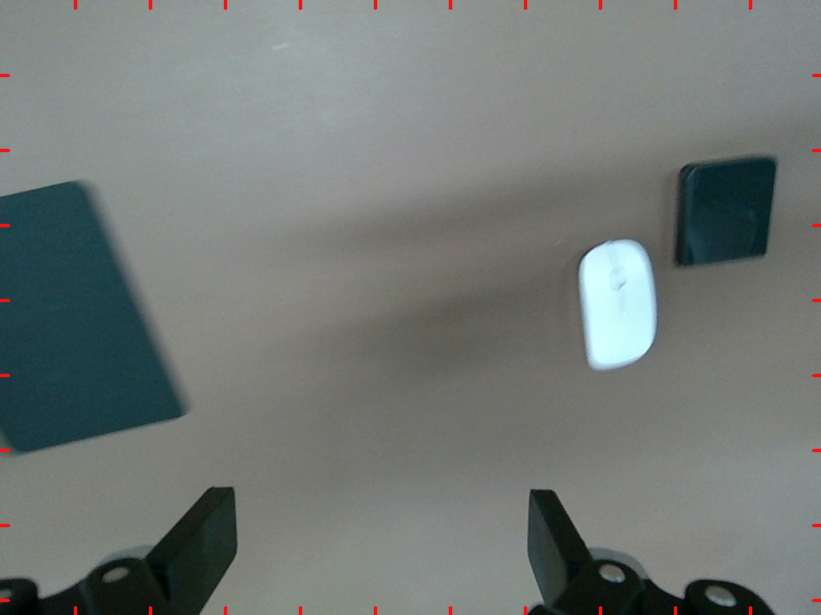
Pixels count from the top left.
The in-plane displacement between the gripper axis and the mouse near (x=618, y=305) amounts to 0.181 metres right and 0.046 metres up.
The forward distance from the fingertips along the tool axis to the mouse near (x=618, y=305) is 0.259 metres.
